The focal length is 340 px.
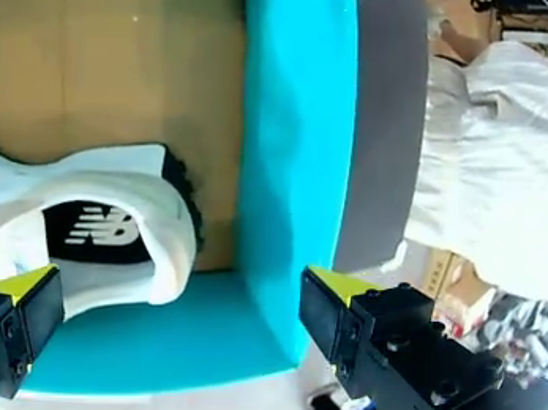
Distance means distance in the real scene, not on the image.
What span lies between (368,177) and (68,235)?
302 mm

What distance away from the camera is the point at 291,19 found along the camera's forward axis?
17.9cm

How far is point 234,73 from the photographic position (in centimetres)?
25.5

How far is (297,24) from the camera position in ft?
0.569

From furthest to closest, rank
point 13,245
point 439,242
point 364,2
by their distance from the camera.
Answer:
point 439,242 > point 364,2 > point 13,245

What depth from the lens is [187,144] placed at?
0.857 ft

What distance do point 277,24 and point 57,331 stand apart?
269mm

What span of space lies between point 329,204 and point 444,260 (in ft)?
6.135

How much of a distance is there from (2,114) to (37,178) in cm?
9.2

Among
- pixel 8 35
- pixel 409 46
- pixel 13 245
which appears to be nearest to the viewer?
pixel 13 245

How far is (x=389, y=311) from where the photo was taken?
78 mm

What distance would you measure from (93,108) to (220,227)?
15.3 centimetres

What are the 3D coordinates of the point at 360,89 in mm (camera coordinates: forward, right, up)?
(319, 93, 112)

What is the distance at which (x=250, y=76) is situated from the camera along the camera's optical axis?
0.251m

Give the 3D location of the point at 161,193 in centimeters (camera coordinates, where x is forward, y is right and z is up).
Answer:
(19.8, -6.9, 0.7)

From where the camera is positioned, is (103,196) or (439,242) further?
(439,242)

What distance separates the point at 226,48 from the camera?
0.803ft

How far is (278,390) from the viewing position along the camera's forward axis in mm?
1822

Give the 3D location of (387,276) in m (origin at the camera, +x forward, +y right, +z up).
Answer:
(1.721, 0.628, -0.398)

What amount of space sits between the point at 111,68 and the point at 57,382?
230 mm

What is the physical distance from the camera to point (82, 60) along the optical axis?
7.93 inches

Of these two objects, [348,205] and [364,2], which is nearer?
[364,2]
